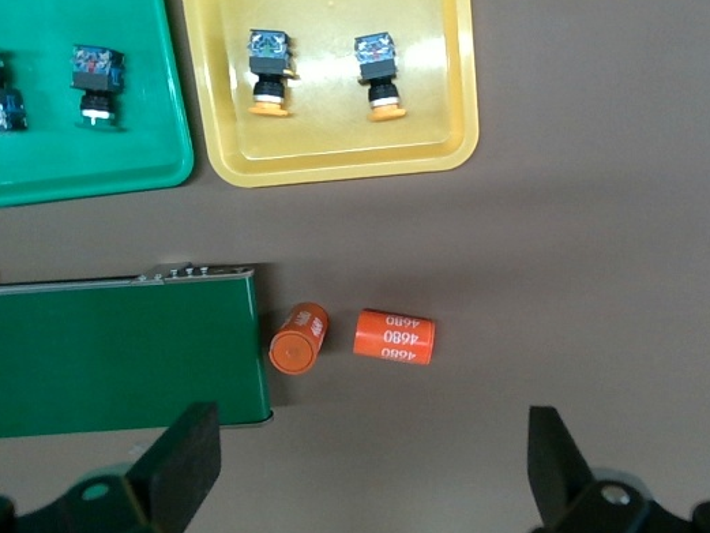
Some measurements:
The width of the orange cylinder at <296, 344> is 3.9cm.
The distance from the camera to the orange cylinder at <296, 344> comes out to 47.5cm.
